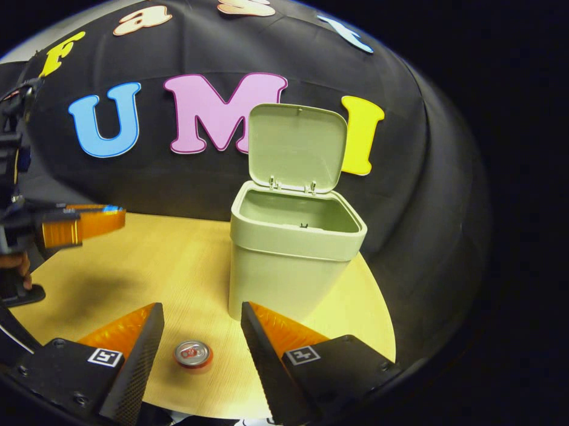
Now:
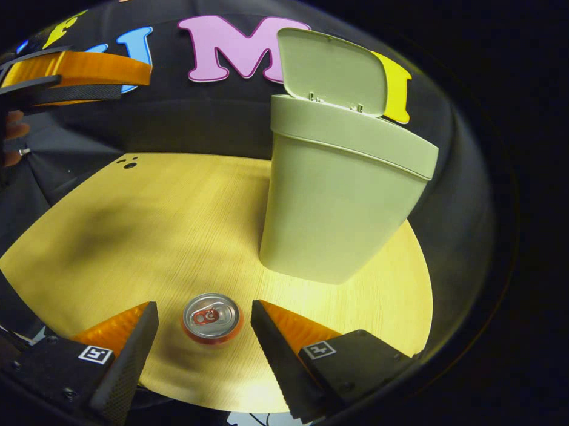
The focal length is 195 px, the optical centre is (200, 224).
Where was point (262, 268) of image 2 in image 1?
[231, 320]
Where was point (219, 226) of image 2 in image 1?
[196, 290]
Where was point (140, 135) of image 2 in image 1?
[125, 197]
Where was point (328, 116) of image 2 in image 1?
[271, 233]
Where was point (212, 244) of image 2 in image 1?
[191, 305]
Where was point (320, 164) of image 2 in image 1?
[264, 262]
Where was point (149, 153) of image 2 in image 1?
[132, 214]
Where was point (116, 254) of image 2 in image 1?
[113, 312]
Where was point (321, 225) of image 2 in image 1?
[269, 296]
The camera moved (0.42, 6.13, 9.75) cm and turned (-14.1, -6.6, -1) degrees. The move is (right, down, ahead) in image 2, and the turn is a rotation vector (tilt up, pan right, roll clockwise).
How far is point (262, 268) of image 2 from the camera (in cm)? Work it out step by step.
Match in image 1: (231, 320)
Lens distortion: too large to triangulate
Estimated depth ≈ 29.5 cm
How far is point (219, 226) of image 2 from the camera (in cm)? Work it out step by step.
Match in image 1: (196, 290)
Lens distortion: too large to triangulate
Estimated depth ≈ 38.2 cm
